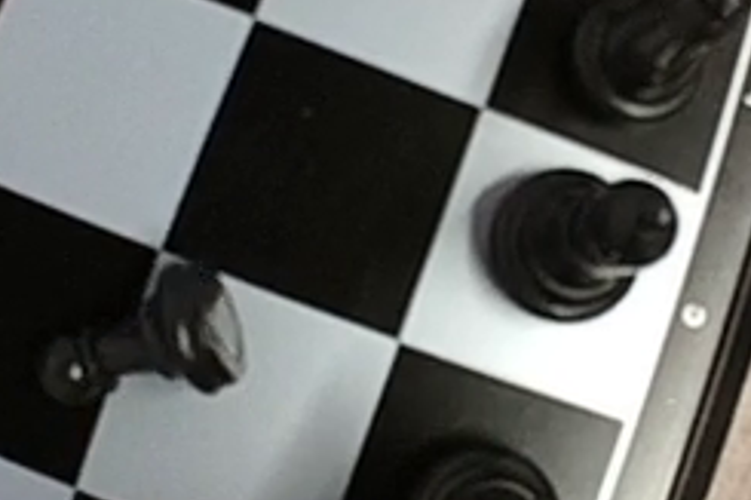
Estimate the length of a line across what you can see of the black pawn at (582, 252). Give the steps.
Real size ~ 1.8 cm
Opposite edges: (582, 173), (582, 317)
Apparent size = 317 - 173 = 144 px
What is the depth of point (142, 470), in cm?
11.9
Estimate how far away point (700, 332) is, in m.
0.134
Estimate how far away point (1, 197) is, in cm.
11.9
